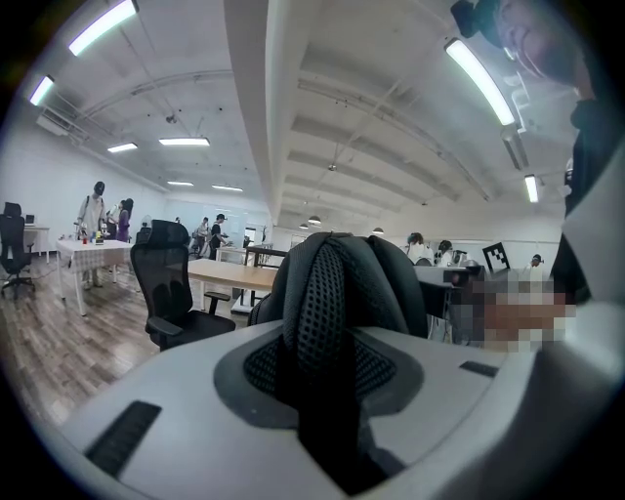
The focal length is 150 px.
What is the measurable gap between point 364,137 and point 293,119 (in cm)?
158.1

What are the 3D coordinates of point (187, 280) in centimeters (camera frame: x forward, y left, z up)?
(101.1, 108.7, -26.5)

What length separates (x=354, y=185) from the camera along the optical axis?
527.8 cm

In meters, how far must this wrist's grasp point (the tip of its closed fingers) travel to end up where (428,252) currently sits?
1.822

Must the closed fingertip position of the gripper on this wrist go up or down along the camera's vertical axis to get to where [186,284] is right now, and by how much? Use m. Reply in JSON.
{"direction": "down", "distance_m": 0.242}

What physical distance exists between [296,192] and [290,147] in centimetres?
249.0

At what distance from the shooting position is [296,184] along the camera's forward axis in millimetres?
5490

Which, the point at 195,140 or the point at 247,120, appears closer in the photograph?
the point at 247,120

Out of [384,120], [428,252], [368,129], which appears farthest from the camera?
[368,129]

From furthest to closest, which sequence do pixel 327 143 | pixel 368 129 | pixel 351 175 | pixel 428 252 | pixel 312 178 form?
1. pixel 312 178
2. pixel 351 175
3. pixel 327 143
4. pixel 368 129
5. pixel 428 252

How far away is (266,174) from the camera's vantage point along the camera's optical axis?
209.8 centimetres

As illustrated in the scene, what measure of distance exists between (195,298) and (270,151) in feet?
8.865

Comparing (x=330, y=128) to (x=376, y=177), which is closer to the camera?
(x=330, y=128)

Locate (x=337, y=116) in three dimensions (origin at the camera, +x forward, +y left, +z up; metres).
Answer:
(2.264, -0.436, 2.577)

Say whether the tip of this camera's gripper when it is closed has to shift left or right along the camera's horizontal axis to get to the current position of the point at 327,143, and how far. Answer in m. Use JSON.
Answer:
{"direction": "right", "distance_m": 0.320}

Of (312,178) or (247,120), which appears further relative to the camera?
(312,178)

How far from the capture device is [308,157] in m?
4.079

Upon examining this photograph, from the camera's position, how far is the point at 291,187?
6.024m

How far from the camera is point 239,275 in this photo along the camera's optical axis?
55.92 inches

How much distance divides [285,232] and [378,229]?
4.284 m

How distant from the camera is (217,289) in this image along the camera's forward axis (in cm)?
281.2

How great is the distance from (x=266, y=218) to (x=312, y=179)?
259.9cm

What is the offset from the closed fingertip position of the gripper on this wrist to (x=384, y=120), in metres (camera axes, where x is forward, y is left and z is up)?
(1.776, -1.168, 2.246)

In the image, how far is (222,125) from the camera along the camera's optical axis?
2.580 metres

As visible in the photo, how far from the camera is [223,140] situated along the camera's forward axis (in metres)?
3.193

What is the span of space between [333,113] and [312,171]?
2660mm

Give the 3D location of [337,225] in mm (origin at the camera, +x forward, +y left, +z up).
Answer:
(6876, -1068, 1165)
